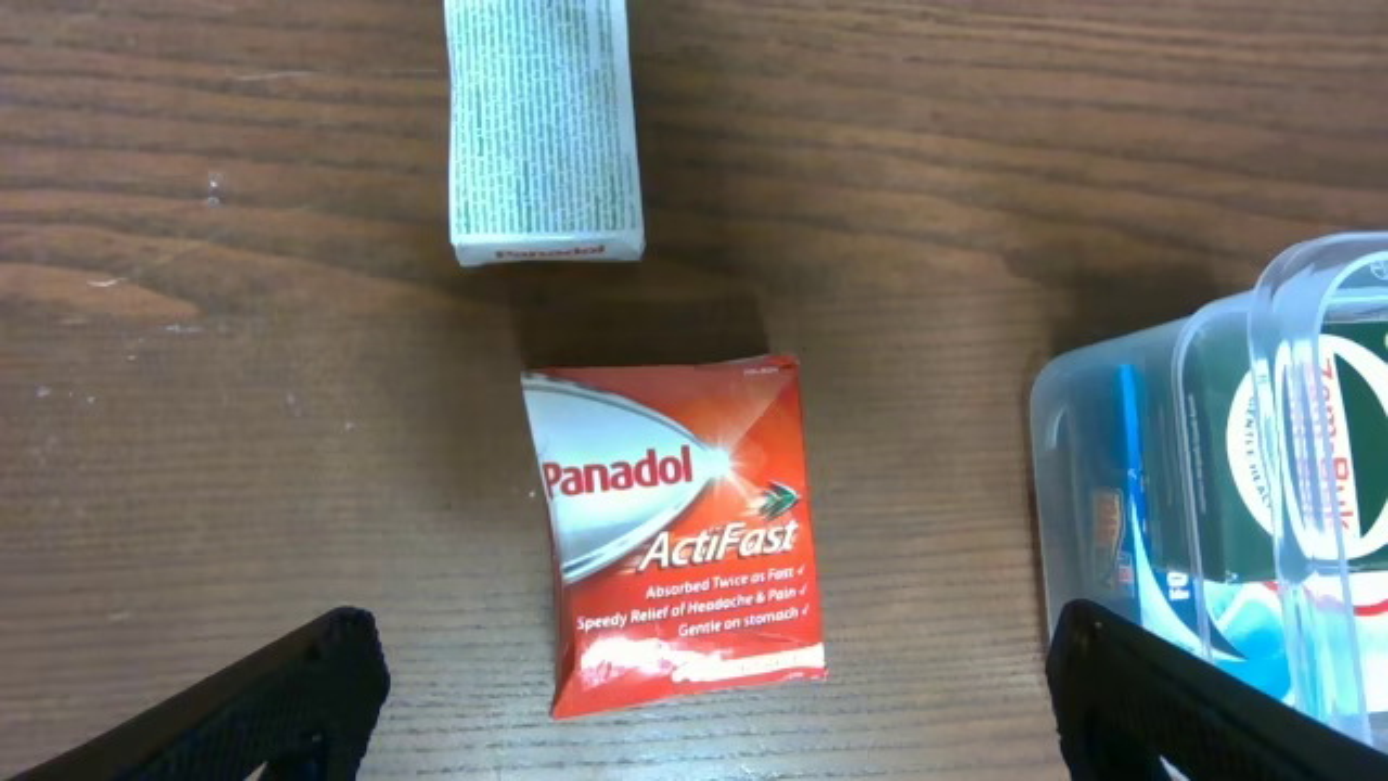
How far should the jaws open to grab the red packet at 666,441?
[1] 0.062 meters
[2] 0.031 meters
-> 1
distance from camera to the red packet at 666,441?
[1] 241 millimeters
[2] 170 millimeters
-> 2
